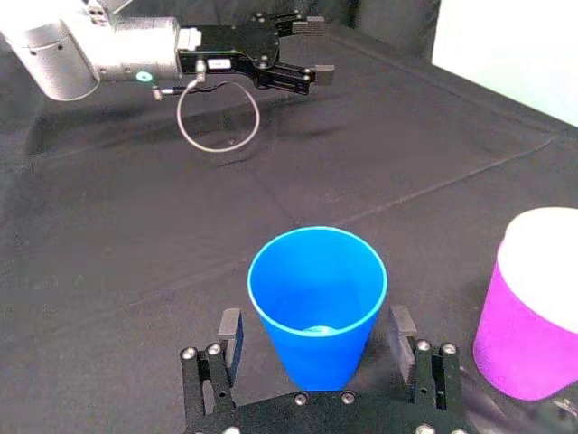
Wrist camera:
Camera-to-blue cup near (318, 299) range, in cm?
The z-distance from the camera to the blue cup near (318, 299) is 21.7 centimeters.
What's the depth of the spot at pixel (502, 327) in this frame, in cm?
In this image, the depth of the spot at pixel (502, 327) is roughly 16.8 centimeters.
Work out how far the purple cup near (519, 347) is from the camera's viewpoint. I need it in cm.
The picture puts the purple cup near (519, 347) at a depth of 16.2 centimeters.
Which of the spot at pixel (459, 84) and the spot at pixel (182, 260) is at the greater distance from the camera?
In this photo, of the spot at pixel (459, 84) and the spot at pixel (182, 260), the more distant one is the spot at pixel (459, 84).
